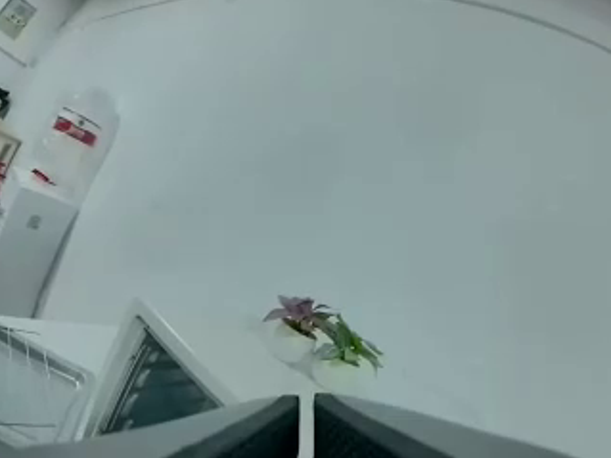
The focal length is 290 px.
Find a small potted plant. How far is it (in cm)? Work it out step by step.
Location: (297, 319)
Edges: (270, 312), (316, 340)
Size in the image = √((316 - 270)² + (340 - 312)²) = 54 px
Real size ≈ 6.4 cm
Distance from the camera = focal length · real size / size in the image = 290 · 6.4 / 54 = 34.4 cm
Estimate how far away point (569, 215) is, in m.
0.492
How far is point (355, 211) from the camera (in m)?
0.666
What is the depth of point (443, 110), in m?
0.652
